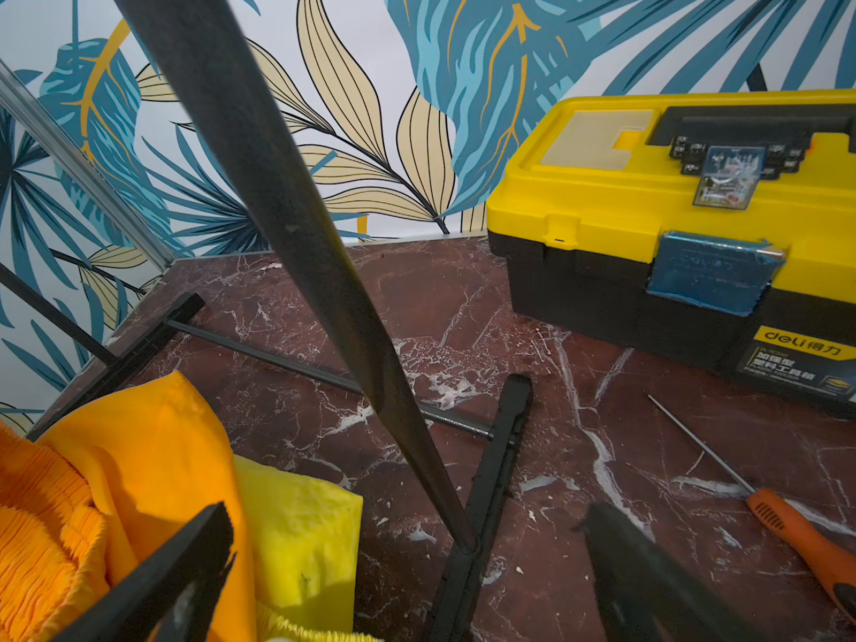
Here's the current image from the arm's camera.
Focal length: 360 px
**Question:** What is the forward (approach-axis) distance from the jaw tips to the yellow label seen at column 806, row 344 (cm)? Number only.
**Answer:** 16.7

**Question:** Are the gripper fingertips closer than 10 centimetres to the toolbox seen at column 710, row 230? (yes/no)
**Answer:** No

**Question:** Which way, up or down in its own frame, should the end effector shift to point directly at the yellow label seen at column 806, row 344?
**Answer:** down

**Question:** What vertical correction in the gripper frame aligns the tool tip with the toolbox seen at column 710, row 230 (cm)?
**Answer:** up 2.7

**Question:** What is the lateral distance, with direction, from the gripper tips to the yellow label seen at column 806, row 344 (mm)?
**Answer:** right 293

